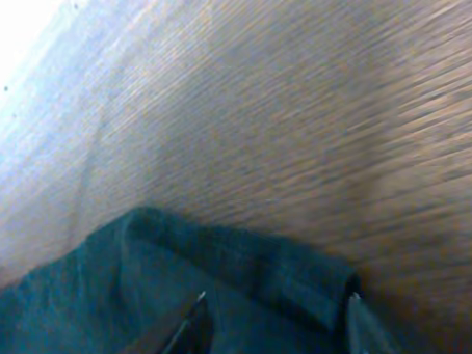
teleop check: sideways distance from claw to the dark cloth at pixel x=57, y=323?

Roughly 132 mm left.

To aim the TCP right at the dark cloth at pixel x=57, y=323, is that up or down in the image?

That's a move down.

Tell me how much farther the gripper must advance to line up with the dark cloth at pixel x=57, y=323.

Close to 75 mm.

